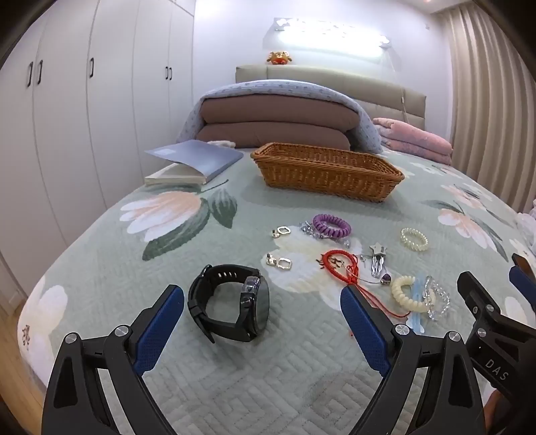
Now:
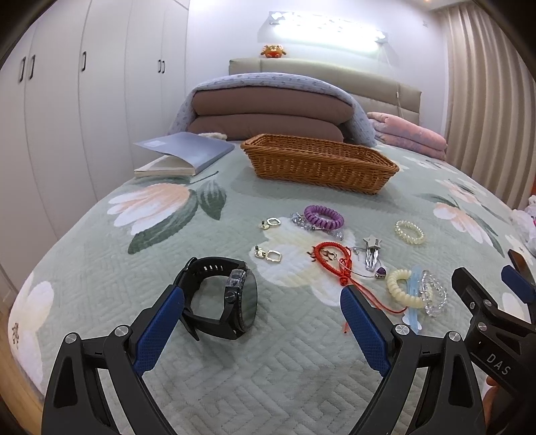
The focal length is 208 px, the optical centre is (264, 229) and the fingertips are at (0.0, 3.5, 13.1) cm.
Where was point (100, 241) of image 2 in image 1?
[113, 248]
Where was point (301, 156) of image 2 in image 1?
[309, 165]
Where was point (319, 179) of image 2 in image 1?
[327, 188]
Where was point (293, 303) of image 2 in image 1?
[303, 308]
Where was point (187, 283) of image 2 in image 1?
[203, 290]
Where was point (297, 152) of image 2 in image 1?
[305, 161]
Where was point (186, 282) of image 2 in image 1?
[202, 289]
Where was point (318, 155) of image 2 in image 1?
[326, 165]
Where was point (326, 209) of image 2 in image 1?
[334, 218]
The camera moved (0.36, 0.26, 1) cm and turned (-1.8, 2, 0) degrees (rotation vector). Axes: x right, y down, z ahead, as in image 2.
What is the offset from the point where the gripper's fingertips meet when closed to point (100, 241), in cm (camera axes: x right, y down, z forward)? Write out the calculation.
Same point in image 1: (113, 248)
Lens distortion: too large to triangulate
Depth by eye ≈ 20.7 cm
Right of the camera ≈ -21.3 cm
Down from the camera ≈ 1.6 cm
From the fingertips = (right, down, depth) − fingertips = (-21.3, 1.6, 20.7) − (0.0, 3.5, 13.1) = (-21.3, -1.9, 7.6) cm
Between the fingers? no
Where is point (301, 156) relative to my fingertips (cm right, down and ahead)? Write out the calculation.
Same point in image 1: (309, 165)
Lens distortion: small
With the camera's turn undone = (309, 165) rotated by (1.8, -2, 0) degrees = (302, 158)
Disparity in y = 158 − 156 = 2 px, too small to triangulate
Depth by eye ≈ 30.6 cm
Right of the camera ≈ 5.8 cm
Down from the camera ≈ -11.4 cm
From the fingertips = (right, down, depth) − fingertips = (5.8, -11.4, 30.6) − (0.0, 3.5, 13.1) = (5.8, -14.9, 17.5) cm
Between the fingers? no
